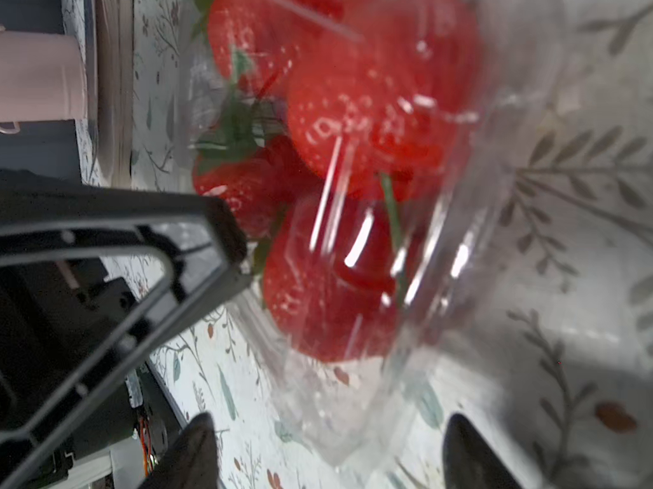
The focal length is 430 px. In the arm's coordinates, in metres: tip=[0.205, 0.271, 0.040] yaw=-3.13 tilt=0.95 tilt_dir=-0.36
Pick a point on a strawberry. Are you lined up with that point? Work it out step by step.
Strawberry: pixel (346, 112)
Spot straight below the gripper: (432, 386)
Error right in the picture ~ 0.003 m
Error up in the picture ~ 0.067 m
Picture right, in the arm's axes = (cos(yaw), sin(yaw)) = (cos(-3.13), sin(-3.13)) = (-1.000, -0.012)
Picture up, in the arm's axes = (-sin(yaw), cos(yaw)) = (0.012, -1.000)
Move = error right * picture right + error up * picture up = 0.003 * (-1.000, -0.012) + 0.067 * (0.012, -1.000) = (-0.002, -0.067) m
New position = tip + move = (0.205, 0.271) + (-0.002, -0.067) = (0.203, 0.204) m
Length of the move = sqrt((-0.002)**2 + (-0.067)**2) = 0.067 m
Lined up (within 0.02 m)? 0.067 >= 0.02, so no
